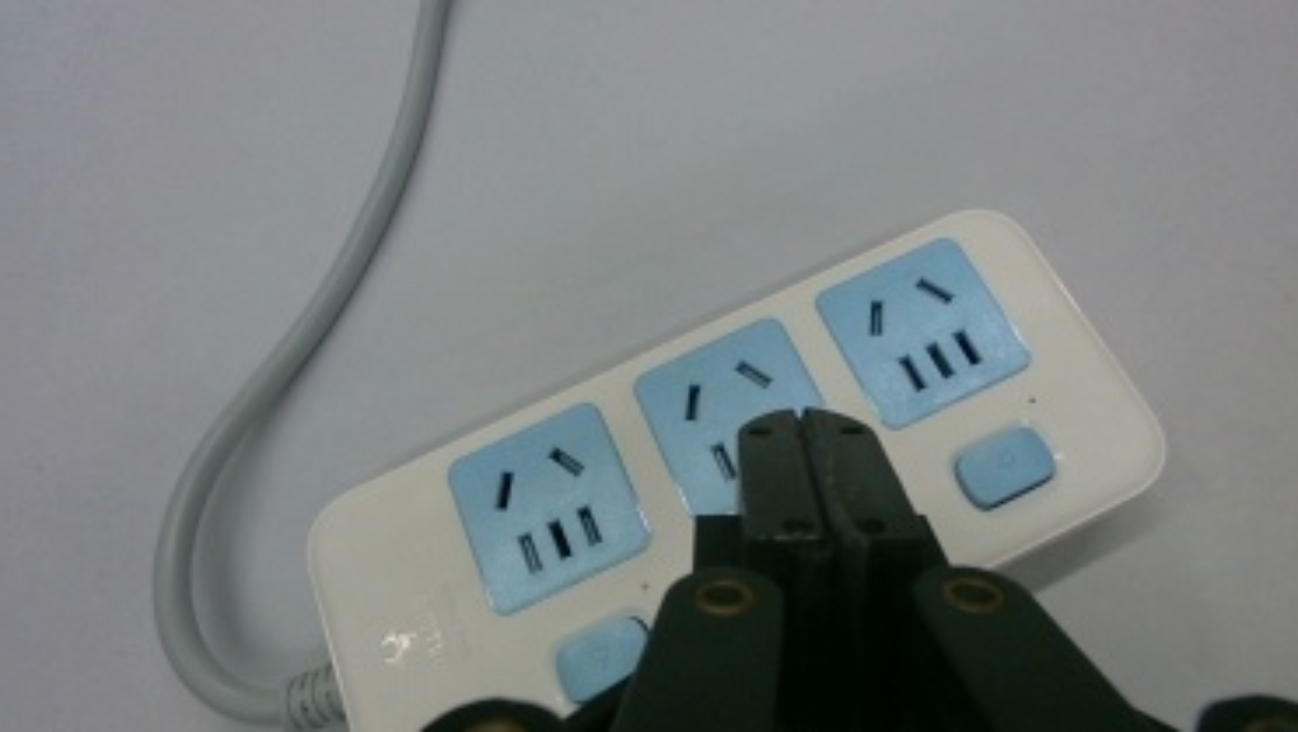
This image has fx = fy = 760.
Which way would a fan aimed from the power strip at the blue switch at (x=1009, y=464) push the air, right or left as seen by the camera?
A) right
B) left
A

If some code reports x(the blue switch) > x(the power strip) for this photo, which way across the image, left or right, does its x-axis run?
A) right
B) left
A

